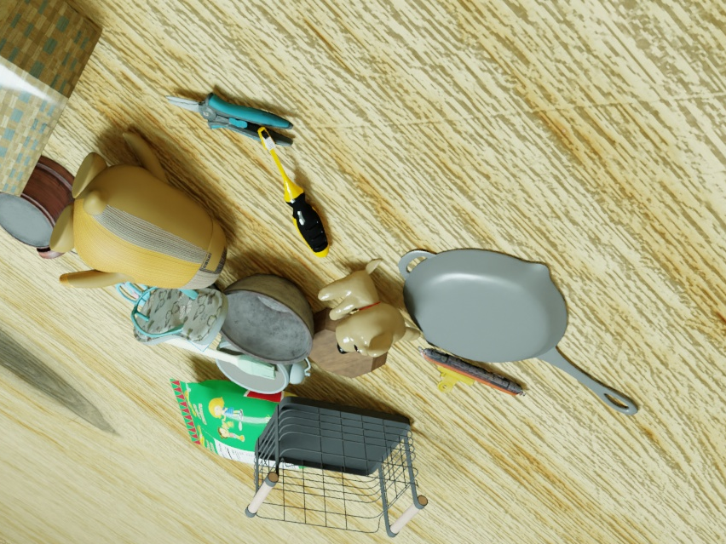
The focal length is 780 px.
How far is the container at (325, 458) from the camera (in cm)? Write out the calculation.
Edges: (253, 475), (427, 499)
True size: about 26.1 cm
Apparent size = sqrt((427 - 253)^2 + (499 - 475)^2) = 176 px
Depth = focal length * true size / apparent size = 780 * 26.1 / 176 = 115.7 cm
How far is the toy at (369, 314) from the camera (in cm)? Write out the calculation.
Edges: (342, 277), (385, 354)
True size: about 10.7 cm
Apparent size = sqrt((385 - 342)^2 + (354 - 277)^2) = 88 px
Depth = focal length * true size / apparent size = 780 * 10.7 / 88 = 94.8 cm
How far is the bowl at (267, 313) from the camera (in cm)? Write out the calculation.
Edges: (221, 327), (314, 327)
True size: about 12.4 cm
Apparent size = 314 - 221 = 93 px
Depth = focal length * true size / apparent size = 780 * 12.4 / 93 = 104.0 cm
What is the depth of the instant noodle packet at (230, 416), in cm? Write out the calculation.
Edges: (171, 384), (266, 425)
True size: about 16.9 cm
Apparent size = sqrt((266 - 171)^2 + (425 - 384)^2) = 103 px
Depth = focal length * true size / apparent size = 780 * 16.9 / 103 = 128.0 cm
